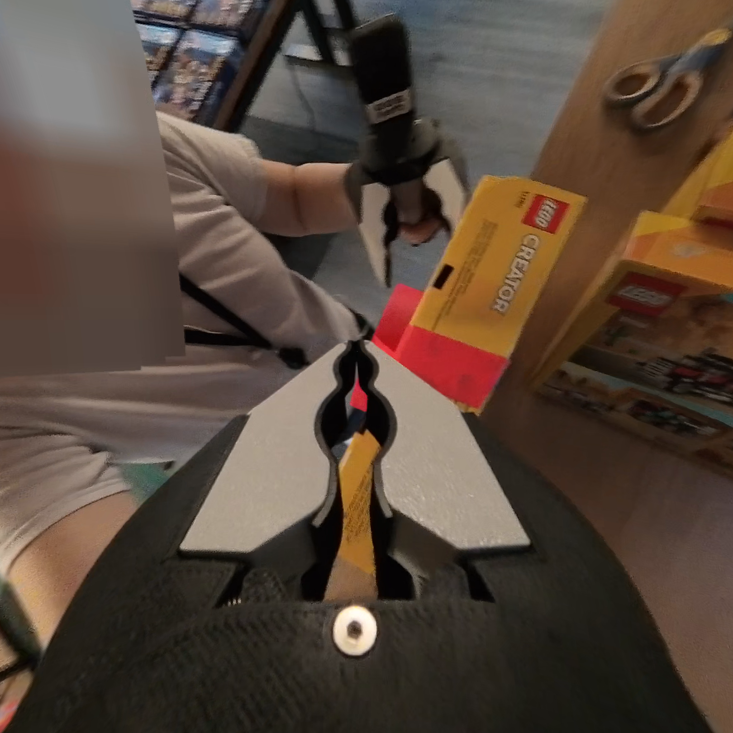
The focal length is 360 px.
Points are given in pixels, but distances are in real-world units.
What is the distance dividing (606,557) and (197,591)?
2.72 inches

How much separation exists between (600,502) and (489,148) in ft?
5.944

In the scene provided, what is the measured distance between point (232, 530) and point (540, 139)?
6.789ft

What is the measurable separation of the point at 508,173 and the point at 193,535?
196.5 centimetres

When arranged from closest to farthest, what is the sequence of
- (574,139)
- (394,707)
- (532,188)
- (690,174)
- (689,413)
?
(394,707) → (532,188) → (689,413) → (690,174) → (574,139)

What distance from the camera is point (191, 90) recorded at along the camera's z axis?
1.228 metres

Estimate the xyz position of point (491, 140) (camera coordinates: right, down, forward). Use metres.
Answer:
(0.577, -1.041, 1.732)

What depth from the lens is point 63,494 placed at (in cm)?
29.7

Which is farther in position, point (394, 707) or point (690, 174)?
point (690, 174)

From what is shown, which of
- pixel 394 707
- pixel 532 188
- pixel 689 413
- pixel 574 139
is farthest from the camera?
pixel 574 139

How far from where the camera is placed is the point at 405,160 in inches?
12.89

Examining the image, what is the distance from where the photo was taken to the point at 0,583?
206.6 cm

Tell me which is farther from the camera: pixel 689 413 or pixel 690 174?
pixel 690 174

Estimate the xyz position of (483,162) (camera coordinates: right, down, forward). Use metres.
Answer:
(0.540, -0.936, 1.724)

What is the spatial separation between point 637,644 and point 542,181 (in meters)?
0.488

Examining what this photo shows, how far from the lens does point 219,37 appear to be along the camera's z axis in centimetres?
123.9

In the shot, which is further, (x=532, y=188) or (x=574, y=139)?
(x=574, y=139)

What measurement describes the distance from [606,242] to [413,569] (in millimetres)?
451

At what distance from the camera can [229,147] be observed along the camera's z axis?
0.478 m

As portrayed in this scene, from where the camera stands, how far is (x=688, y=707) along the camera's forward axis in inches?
1.80

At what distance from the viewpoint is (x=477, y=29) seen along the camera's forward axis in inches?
73.10

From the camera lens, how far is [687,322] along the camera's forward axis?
0.228 meters

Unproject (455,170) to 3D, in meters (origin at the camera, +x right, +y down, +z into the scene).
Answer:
(0.075, -0.165, 0.315)
